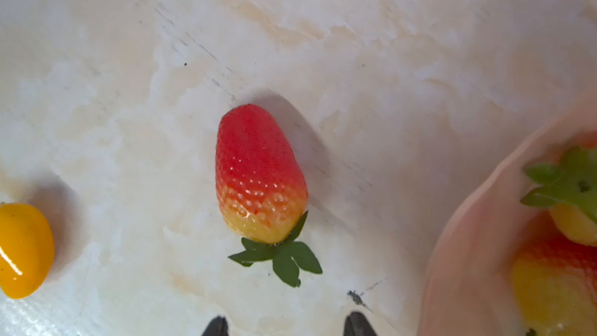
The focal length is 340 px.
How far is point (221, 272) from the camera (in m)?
0.171
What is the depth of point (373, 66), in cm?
18.8
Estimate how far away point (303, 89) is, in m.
0.185
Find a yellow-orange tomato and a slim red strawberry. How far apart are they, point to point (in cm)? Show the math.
Yellow-orange tomato: at (16, 232), depth ≈ 14.9 cm
Slim red strawberry: at (260, 185), depth ≈ 14.9 cm
Gap across the image ≈ 10.8 cm
Depth gap = 14.9 - 14.9 = 0.0 cm
Distance = √(gap across the image² + depth gap²) = √(10.8² + 0.0²) = 10.8 cm
